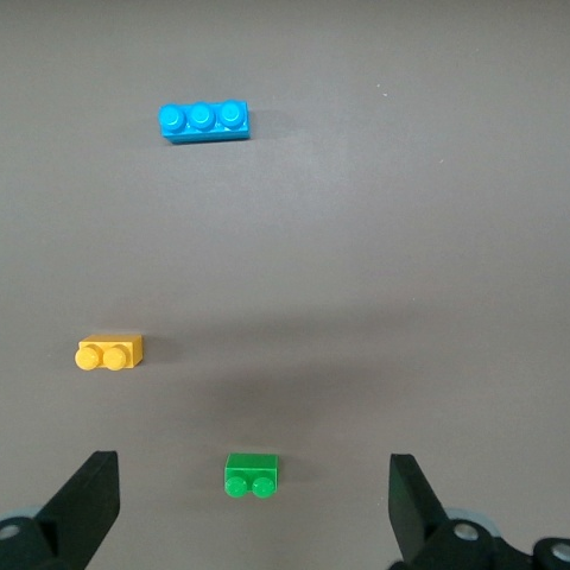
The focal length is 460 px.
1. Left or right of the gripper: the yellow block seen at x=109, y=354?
left
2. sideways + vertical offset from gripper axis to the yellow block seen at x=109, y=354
left: 189 millimeters / down: 42 millimeters
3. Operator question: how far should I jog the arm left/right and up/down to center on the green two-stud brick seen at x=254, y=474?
left: 27 millimeters / down: 193 millimeters
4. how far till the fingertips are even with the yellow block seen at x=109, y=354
354 millimeters
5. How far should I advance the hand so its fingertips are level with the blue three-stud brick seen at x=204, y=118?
343 millimeters
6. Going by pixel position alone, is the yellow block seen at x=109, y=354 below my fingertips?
no
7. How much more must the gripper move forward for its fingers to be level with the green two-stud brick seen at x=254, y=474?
372 millimeters
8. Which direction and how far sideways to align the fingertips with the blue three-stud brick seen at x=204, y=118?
left: 75 millimeters
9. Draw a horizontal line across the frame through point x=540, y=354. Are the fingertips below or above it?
below
